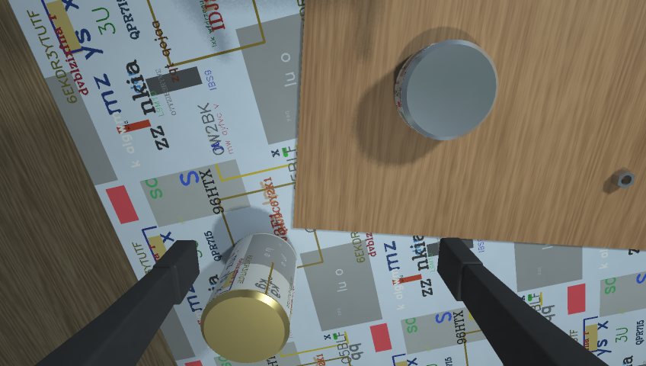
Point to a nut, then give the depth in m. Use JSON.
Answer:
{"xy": [626, 180], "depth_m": 0.353}

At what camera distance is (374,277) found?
1.286ft

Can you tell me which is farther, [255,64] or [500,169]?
[500,169]

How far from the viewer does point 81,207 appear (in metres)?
1.195

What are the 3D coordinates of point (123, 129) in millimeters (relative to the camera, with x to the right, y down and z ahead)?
(-197, -53, 336)

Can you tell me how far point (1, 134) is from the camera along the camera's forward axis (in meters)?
1.113

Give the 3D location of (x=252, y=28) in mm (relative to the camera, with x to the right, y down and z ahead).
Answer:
(-64, -140, 310)

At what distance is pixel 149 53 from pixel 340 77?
0.583 ft

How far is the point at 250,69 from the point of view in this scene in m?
0.321

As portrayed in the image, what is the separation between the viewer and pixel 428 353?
427 millimetres

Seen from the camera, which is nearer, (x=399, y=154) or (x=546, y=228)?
(x=399, y=154)

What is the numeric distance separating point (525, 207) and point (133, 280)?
4.444 feet

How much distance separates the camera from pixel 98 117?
0.332m

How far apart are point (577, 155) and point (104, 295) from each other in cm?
152.7

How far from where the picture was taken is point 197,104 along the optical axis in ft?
1.082

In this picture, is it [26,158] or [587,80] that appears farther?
[26,158]

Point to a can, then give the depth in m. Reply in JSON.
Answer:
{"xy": [252, 300], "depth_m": 0.270}

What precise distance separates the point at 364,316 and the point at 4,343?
1.708 metres

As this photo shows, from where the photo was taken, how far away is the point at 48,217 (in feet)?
3.952
